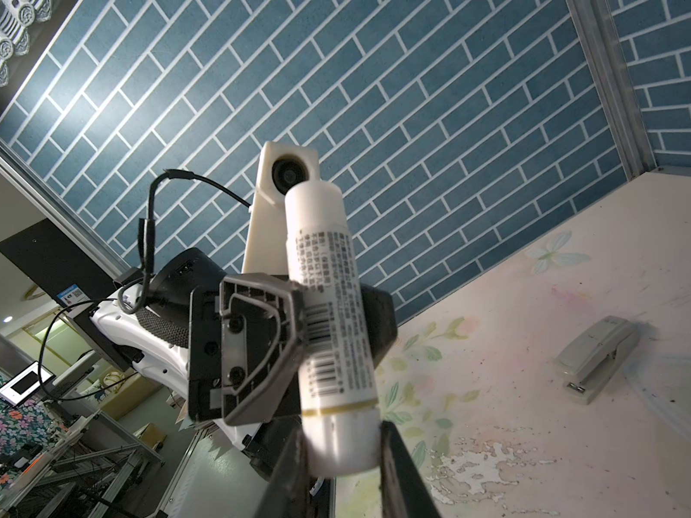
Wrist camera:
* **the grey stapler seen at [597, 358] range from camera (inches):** 12.8
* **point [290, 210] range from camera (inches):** 4.4
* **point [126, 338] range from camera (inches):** 12.6
